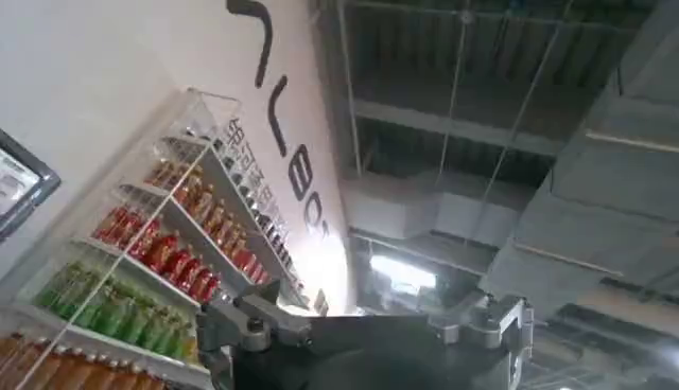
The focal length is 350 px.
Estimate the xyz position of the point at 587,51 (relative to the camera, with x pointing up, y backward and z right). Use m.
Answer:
(1.315, -3.036, 2.129)

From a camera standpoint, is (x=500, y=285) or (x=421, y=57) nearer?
(x=421, y=57)

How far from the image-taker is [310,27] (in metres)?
2.99

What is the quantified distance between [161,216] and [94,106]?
22.46 inches

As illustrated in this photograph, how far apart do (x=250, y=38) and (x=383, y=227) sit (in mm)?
3635

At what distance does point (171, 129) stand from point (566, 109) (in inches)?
134.09

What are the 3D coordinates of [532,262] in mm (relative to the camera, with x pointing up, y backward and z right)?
(-798, -4621, 2492)

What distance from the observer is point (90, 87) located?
148.8cm

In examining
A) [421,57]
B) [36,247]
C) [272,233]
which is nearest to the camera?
[36,247]

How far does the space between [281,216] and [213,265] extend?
1.33 m

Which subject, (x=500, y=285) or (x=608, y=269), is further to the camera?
(x=500, y=285)

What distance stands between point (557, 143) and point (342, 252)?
3839mm

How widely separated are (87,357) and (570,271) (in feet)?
16.12

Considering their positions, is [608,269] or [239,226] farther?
[608,269]

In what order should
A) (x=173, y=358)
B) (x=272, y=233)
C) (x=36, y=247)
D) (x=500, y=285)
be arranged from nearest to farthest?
(x=36, y=247) → (x=173, y=358) → (x=272, y=233) → (x=500, y=285)

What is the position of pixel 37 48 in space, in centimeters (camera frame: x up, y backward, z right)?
(56.3, -127.7, -112.2)

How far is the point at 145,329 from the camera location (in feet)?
5.81

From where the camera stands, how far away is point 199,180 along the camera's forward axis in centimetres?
180.2

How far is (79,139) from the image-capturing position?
4.933ft

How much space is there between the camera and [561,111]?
3314 millimetres

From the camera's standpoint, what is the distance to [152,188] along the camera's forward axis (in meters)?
1.58

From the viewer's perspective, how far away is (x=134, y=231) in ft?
5.23

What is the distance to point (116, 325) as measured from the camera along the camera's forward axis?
1586mm
